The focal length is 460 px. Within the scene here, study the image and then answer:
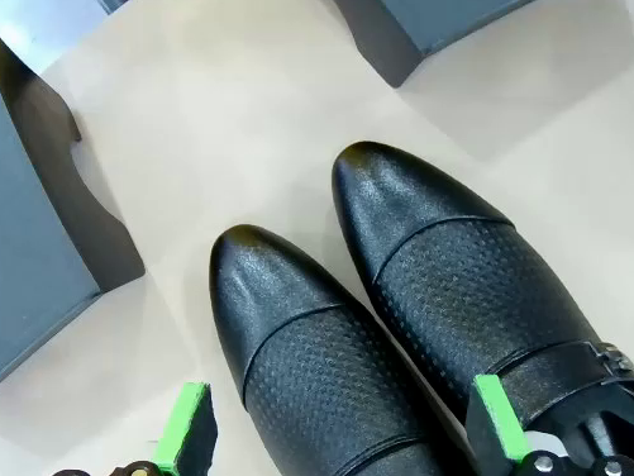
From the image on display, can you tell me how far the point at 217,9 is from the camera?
0.304 m

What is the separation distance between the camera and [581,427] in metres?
0.134

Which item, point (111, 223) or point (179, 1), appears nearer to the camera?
point (111, 223)

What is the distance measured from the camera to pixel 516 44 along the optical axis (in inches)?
10.41

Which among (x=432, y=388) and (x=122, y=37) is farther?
(x=122, y=37)

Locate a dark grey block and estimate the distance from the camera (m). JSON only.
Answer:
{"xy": [4, 206], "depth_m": 0.210}

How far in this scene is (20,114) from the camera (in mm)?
223

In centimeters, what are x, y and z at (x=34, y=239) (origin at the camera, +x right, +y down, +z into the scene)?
(-14.9, -0.1, 21.1)

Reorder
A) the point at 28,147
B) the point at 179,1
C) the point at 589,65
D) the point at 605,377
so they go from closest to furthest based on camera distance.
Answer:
the point at 605,377 → the point at 28,147 → the point at 589,65 → the point at 179,1

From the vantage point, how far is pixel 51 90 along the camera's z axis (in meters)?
0.289

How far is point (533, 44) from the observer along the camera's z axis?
0.862 feet

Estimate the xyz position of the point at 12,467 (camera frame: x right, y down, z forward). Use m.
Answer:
(-0.240, 0.172, 0.268)

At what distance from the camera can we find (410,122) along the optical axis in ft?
0.871

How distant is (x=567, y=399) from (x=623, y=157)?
18.0 centimetres

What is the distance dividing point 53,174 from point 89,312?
0.096 metres

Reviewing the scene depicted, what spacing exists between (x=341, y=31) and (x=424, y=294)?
188mm

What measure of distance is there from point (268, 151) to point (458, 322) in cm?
15.6

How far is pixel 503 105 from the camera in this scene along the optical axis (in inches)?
10.18
